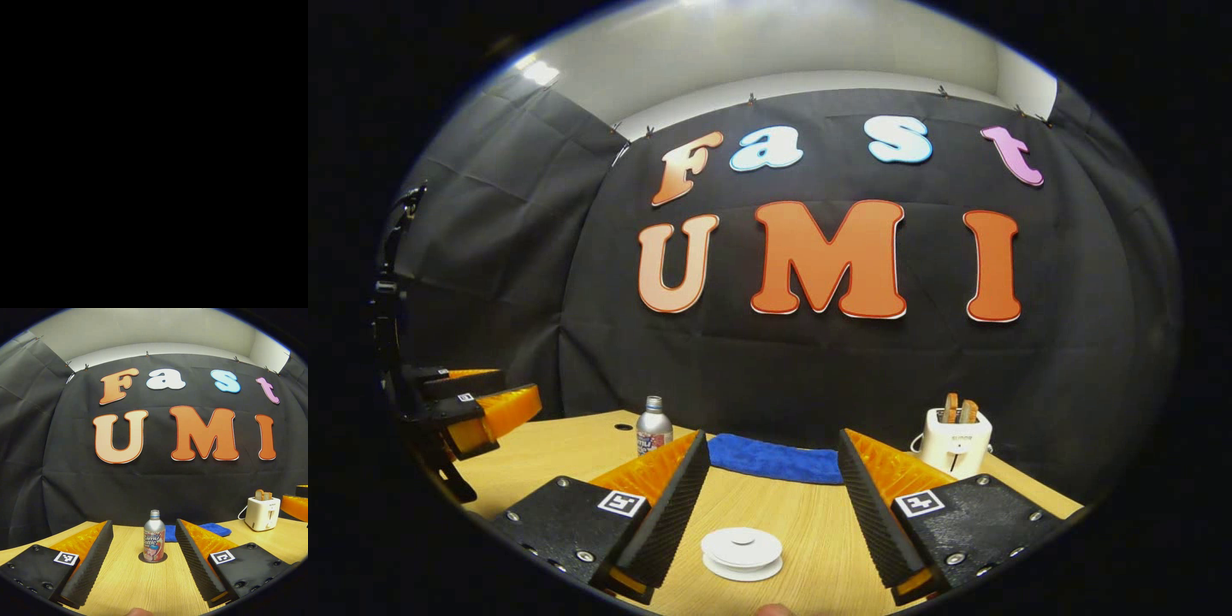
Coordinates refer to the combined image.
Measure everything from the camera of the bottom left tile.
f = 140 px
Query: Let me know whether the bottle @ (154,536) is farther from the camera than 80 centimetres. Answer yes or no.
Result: no
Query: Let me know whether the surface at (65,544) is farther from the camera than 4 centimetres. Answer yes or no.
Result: yes
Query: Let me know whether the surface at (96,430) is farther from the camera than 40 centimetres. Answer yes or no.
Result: yes
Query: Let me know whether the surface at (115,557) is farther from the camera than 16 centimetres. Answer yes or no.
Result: yes
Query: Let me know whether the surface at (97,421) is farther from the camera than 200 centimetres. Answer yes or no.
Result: no
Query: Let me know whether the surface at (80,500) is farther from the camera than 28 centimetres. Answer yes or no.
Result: yes
